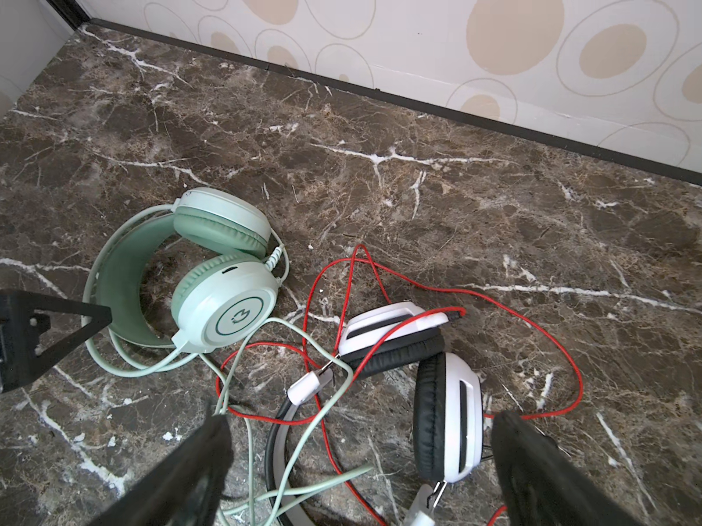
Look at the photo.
Shove the mint headset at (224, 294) toward the earcup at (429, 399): does it go right or left in this picture?

right

If I put my fingers on the right side of the earcup, from the camera's view, are they between the earcup and the mint headset?

no

If y grows downward from the top of the photo, does the earcup have a smaller y than the mint headset?

no

